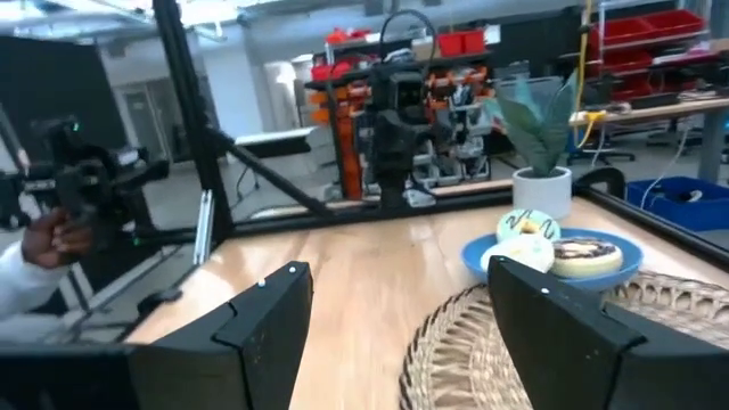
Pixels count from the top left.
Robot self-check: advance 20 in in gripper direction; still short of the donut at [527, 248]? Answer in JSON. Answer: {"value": false}
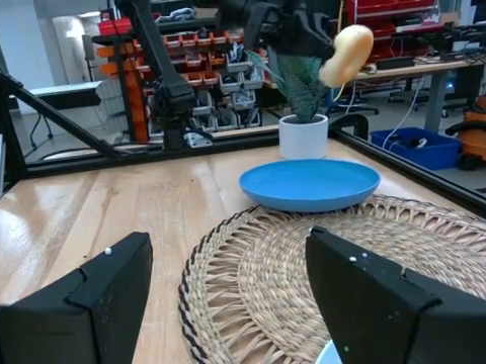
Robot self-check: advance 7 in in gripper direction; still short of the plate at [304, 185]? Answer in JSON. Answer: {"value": true}
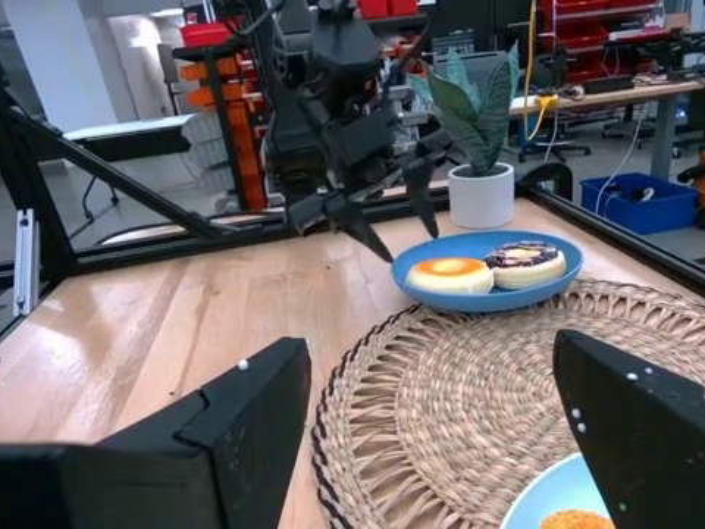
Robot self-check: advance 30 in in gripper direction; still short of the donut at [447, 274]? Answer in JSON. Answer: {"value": false}
